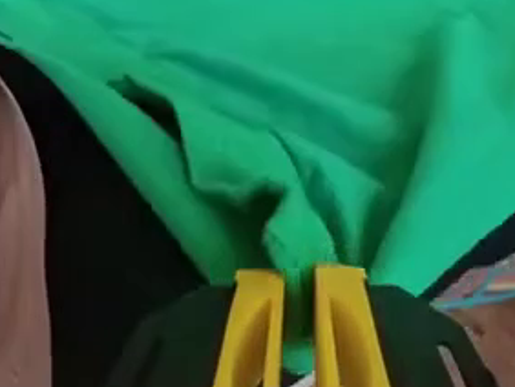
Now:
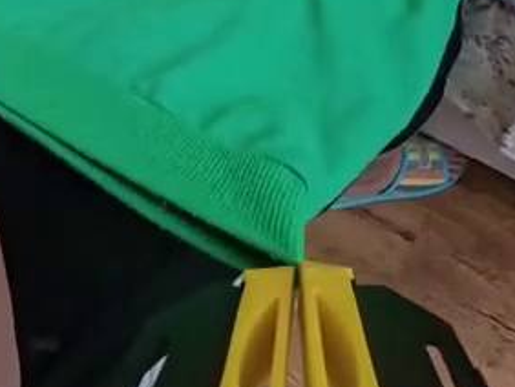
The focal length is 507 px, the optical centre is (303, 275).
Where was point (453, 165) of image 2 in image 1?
out of view
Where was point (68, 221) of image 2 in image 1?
[131, 310]
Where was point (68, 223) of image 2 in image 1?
[131, 311]
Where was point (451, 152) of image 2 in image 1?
out of view
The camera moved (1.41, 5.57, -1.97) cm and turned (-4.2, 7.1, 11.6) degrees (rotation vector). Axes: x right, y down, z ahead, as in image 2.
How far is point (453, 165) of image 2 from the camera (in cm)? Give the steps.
In image 1: out of view, so can't triangulate
Depth ≈ 96.1 cm
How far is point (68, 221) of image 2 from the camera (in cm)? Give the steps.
In image 1: (131, 310)
Lens distortion: too large to triangulate
Depth ≈ 29.1 cm
